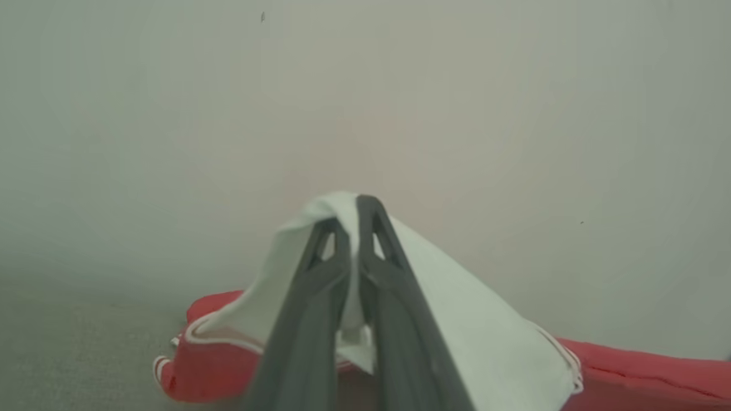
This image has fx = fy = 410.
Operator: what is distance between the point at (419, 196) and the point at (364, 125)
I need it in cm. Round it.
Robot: 13 cm
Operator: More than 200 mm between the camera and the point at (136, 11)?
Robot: yes
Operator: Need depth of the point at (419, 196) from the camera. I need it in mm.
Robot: 529 mm
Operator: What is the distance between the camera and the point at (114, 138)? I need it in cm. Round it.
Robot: 38 cm
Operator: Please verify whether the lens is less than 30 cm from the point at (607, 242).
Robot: no
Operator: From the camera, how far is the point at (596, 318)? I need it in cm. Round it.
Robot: 78 cm
